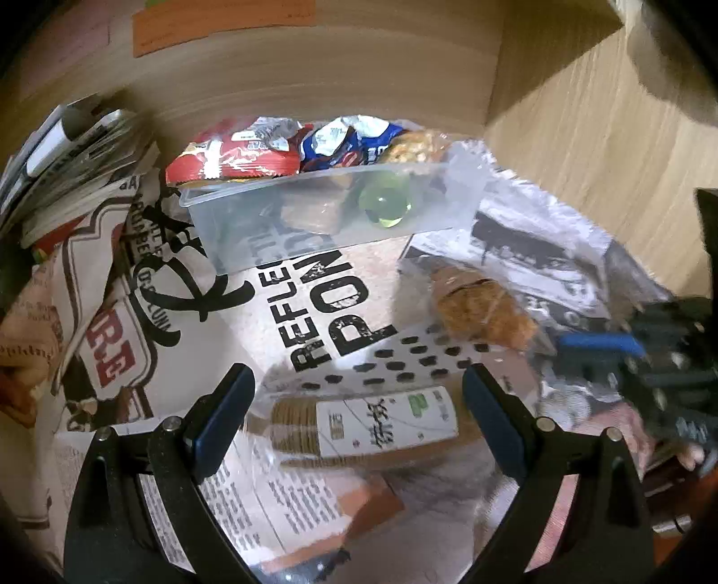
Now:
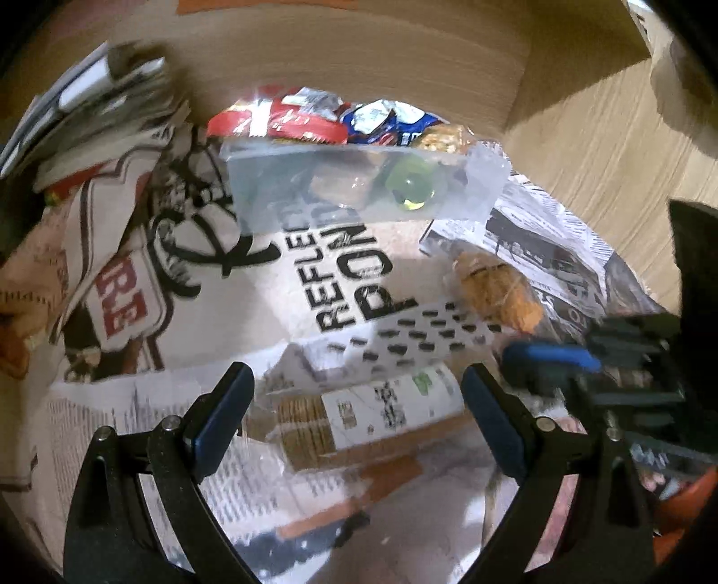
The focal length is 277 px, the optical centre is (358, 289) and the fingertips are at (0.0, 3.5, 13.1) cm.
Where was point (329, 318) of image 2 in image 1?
[304, 356]
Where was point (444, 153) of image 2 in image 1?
[415, 163]
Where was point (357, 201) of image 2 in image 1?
[330, 226]
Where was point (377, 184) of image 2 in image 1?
[348, 206]
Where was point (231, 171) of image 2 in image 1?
[194, 216]
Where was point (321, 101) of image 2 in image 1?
[273, 131]
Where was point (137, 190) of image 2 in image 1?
[113, 242]
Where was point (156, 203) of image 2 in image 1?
[136, 250]
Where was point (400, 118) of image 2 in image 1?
[363, 133]
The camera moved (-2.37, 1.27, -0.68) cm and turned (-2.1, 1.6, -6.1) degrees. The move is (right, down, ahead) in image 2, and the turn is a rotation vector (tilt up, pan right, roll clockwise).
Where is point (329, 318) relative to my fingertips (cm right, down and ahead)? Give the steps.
In image 1: (304, 356)
Lens distortion: small
Corrected for the turn = (304, 356) rotated by (2.1, -1.6, 6.1) degrees = (290, 339)
Disparity in x = 290 - 329 = -39 px
Pixels from centre = 290 - 358 = -68 px
Depth = (focal length × move right - pixels from centre × move ahead) / disparity = (277 × (-2.37) - (-68) × (-0.68)) / (-39) = (-656.49 - 46.24) / (-39) = -702.73 / (-39) = 18.0 cm
Right of the camera = (x - centre x) × depth / focal length = (329 - 358) × 18.0 / 277 = -1.9 cm
Down from the camera = (y - centre y) × depth / focal length = (318 - 289) × 18.0 / 277 = 1.9 cm
From the fingertips = (right, down, depth) - fingertips = (-1.9, 1.9, 18.0) - (0.0, 3.5, 13.1) = (-1.9, -1.6, 4.9) cm
Between the fingers? no
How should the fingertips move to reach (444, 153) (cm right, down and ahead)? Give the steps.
In image 1: (415, 163)
Lens distortion: too large to triangulate
Estimated depth ≈ 19.6 cm
Right of the camera ≈ 7.0 cm
Down from the camera ≈ -11.0 cm
From the fingertips = (right, down, depth) - fingertips = (7.0, -11.0, 19.6) - (0.0, 3.5, 13.1) = (7.0, -14.5, 6.5) cm
Between the fingers? no
